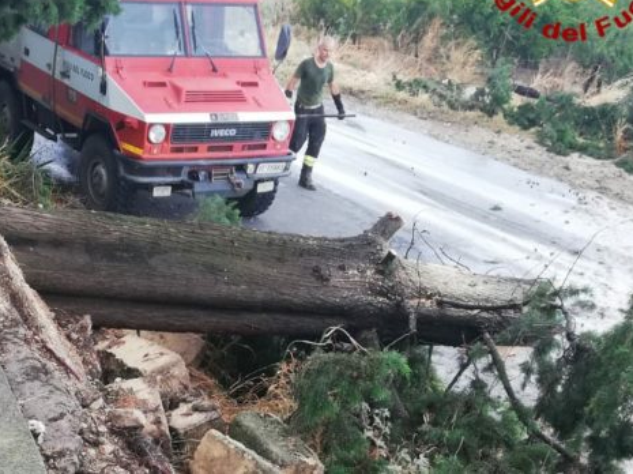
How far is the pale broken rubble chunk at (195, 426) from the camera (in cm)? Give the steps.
Opposite edges: (172, 441), (217, 407)
True size ≈ 23.1 cm
Apparent size = sqrt((217 - 172)^2 + (441 - 407)^2) = 56 px
Focal length ≈ 910 px
Distance from the camera = focal length * true size / apparent size = 910 * 23.1 / 56 = 375.4 cm
